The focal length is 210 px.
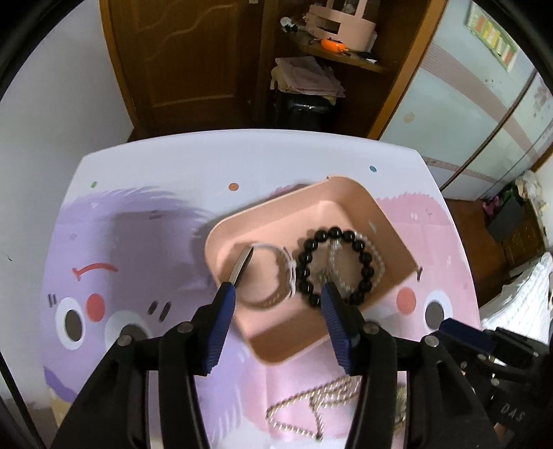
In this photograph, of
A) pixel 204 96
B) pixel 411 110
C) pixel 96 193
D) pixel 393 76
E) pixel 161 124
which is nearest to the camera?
pixel 96 193

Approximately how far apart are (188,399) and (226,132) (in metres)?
0.324

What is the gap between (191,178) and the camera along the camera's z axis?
251 mm

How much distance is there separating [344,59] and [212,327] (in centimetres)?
72.9

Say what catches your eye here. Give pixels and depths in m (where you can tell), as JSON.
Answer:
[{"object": "brown wooden door", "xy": [194, 59], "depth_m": 0.806}, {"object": "flat silver-grey plate", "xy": [244, 263], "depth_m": 0.188}, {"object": "pearl-coloured bead necklace", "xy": [316, 398]}]

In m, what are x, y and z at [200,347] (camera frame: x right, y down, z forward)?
(-0.029, 0.044, 0.071)

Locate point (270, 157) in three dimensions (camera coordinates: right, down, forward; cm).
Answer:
(-0.7, -10.5, 27.8)

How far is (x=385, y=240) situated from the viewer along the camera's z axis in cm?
21.1

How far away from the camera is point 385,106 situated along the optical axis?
55.8 cm

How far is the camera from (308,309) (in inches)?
7.78

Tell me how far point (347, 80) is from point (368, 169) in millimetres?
742

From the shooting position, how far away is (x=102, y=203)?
0.728 ft

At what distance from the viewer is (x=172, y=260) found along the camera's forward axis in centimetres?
20.5

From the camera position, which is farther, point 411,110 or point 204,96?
point 204,96

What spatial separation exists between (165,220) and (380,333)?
9.22 inches

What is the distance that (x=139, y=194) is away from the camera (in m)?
0.234

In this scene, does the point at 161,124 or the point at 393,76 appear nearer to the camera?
the point at 393,76

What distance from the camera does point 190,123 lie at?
1.213m
